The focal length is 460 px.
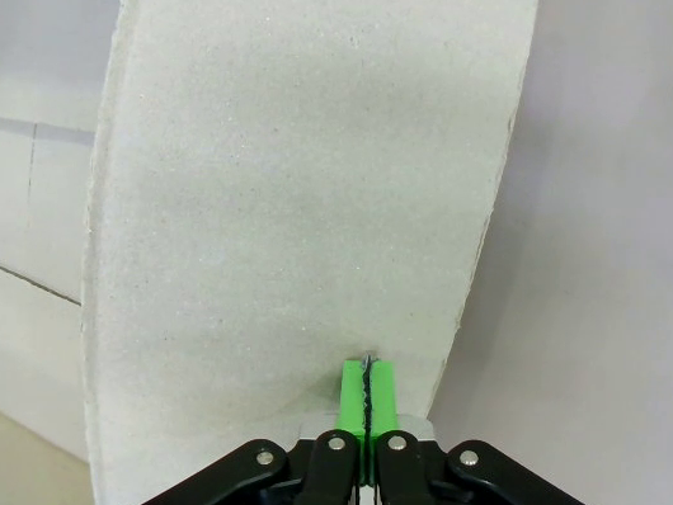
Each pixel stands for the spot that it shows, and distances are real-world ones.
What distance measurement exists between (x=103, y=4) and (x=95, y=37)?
0.73 inches

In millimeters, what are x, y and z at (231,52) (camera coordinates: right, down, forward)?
(-26, -50, 106)

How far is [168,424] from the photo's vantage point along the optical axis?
0.131 m

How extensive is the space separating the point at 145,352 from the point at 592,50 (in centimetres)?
20.9

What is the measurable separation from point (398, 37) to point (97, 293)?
0.355 feet

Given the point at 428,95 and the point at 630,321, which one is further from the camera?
the point at 630,321

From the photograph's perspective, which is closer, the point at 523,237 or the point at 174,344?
the point at 174,344

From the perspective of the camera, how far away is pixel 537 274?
0.626 feet

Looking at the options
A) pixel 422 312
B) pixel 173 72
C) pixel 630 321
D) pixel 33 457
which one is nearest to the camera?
pixel 173 72

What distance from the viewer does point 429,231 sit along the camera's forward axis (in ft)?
0.415

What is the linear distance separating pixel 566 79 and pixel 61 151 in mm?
254

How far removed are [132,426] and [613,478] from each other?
0.245 m

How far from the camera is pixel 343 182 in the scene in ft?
0.393

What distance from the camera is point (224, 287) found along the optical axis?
12.3 centimetres

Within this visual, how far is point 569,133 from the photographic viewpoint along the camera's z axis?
0.577ft

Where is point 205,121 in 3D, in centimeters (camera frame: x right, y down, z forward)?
(-3.3, -3.3, 11.0)

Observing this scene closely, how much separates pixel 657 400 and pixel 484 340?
0.354 feet

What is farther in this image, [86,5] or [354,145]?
[86,5]

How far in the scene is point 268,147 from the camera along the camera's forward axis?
0.114 metres

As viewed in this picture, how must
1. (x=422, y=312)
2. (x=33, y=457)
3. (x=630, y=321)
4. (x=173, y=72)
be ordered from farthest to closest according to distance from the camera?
1. (x=33, y=457)
2. (x=630, y=321)
3. (x=422, y=312)
4. (x=173, y=72)

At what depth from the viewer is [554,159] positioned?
7.06 inches

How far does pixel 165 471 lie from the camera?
13.6cm

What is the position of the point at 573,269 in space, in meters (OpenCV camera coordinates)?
(0.106, 0.007, 0.187)
